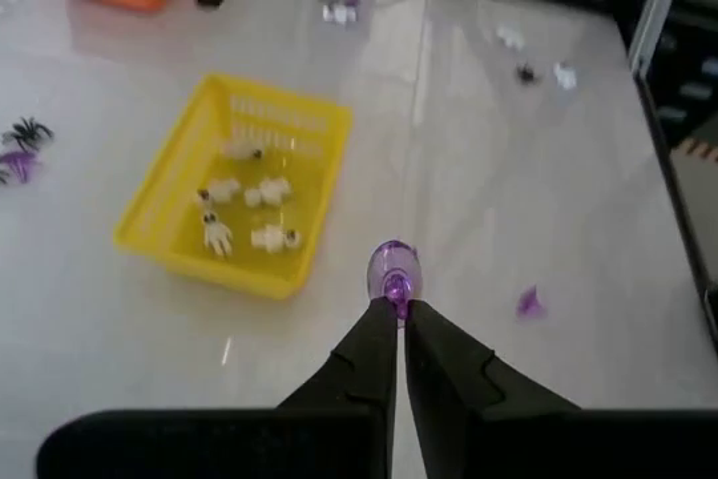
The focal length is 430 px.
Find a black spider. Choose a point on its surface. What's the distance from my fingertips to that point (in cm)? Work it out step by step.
Where the fingertips would meet: pixel (401, 319), depth ≈ 11.0 cm
Black spider: pixel (28, 131), depth ≈ 32.8 cm
Ahead = object depth - fingertip depth = 32.8 - 11.0 = 21.8 cm
Right of the fingertips ≈ -26.6 cm
Down from the fingertips ≈ -10.6 cm
Total distance = sqrt(ahead^2 + right^2 + down^2) = sqrt(21.8^2 + (-26.6)^2 + (-10.6)^2) = 36.0 cm
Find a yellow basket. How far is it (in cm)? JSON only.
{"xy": [238, 108], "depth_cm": 33.0}
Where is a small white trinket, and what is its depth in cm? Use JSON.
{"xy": [217, 232], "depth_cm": 30.0}
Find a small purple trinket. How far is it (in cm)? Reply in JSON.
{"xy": [19, 160], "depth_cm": 31.4}
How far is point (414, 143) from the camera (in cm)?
39.0
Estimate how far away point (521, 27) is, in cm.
51.0
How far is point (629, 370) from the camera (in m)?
0.315
